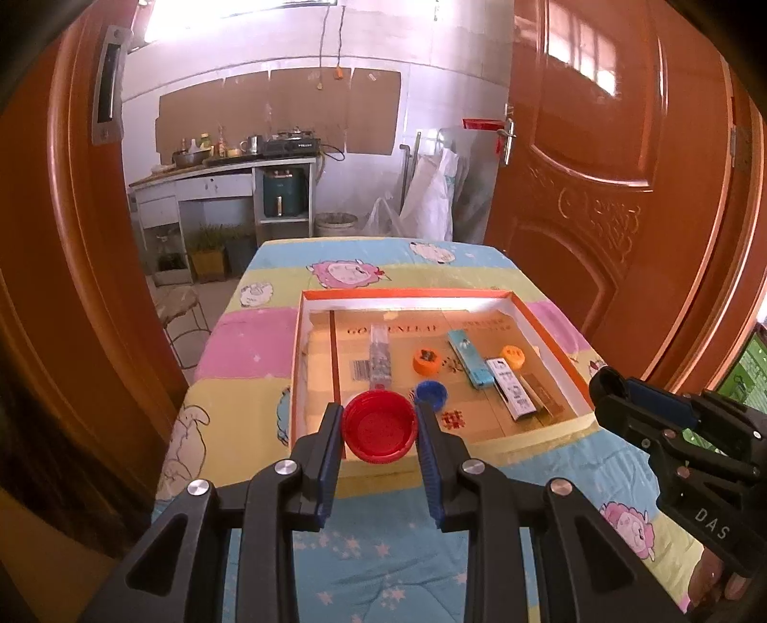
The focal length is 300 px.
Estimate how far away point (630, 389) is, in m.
0.13
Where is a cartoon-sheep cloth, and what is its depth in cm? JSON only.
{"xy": [250, 349], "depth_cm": 30.9}
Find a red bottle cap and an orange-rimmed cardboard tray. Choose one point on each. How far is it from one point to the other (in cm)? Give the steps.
Red bottle cap: at (379, 428), depth ≈ 11.7 cm
Orange-rimmed cardboard tray: at (407, 293), depth ≈ 37.9 cm
Offset in the image plane ≈ 9.9 cm
Depth offset = 37.9 − 11.7 = 26.2 cm
Straight-line distance = √(offset in the image plane² + depth offset²) = √(9.9² + 26.2²) = 28.0 cm
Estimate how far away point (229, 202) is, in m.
1.60
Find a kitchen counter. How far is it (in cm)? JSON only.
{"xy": [214, 169], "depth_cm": 121.4}
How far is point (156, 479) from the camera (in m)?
0.17
